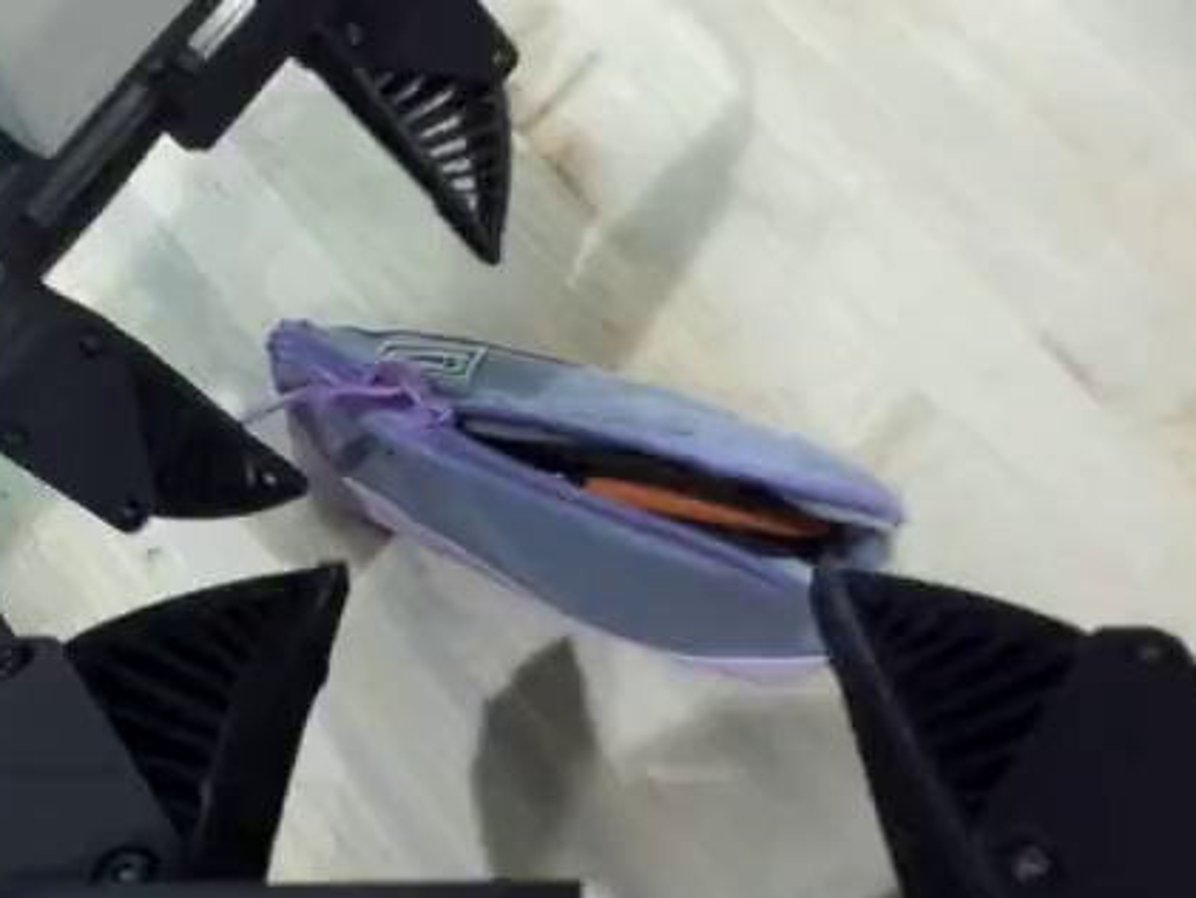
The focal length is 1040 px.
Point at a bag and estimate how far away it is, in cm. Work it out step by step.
Location: (634, 507)
Edge pixels: (526, 589), (607, 374)
Apparent size = √((607 - 526)² + (589 - 374)²) = 230 px
Physical size ≈ 7.7 cm
Distance = focal length · physical size / apparent size = 1040 · 7.7 / 230 = 34.8 cm
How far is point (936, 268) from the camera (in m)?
0.39
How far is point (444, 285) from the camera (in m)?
0.42
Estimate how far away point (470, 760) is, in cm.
38.9
